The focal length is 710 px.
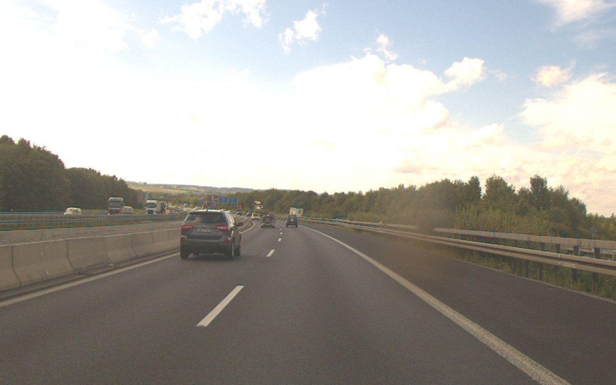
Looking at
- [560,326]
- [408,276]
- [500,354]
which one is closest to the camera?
[500,354]

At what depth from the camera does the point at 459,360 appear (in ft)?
25.3

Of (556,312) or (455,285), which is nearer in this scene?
(556,312)

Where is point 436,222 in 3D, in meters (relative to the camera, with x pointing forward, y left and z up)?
(37.76, -6.84, -1.52)

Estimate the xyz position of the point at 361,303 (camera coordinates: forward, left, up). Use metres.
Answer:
(12.85, -0.96, -1.93)

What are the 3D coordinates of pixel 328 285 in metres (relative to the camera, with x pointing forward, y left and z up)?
(16.38, -0.47, -2.04)

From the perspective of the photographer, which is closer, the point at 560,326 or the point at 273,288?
the point at 560,326

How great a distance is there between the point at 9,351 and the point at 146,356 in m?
1.60

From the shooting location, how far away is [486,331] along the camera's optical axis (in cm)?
984

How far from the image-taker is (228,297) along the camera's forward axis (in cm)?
1366

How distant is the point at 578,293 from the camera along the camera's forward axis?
14758 millimetres

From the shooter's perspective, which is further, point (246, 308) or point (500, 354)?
point (246, 308)

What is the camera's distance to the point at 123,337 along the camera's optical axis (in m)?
9.11

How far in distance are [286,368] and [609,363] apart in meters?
3.54

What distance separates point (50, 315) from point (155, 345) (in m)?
3.33

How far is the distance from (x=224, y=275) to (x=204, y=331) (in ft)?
29.6

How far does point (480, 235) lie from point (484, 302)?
15641 mm

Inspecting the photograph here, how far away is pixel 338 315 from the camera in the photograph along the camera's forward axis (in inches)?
445

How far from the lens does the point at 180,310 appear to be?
39.1ft

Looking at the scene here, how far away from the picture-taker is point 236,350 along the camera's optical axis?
843cm

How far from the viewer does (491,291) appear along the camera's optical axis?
1539 centimetres

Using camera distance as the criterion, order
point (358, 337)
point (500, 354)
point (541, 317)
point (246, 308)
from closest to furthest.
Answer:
point (500, 354)
point (358, 337)
point (541, 317)
point (246, 308)

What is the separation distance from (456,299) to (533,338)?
4.56 metres
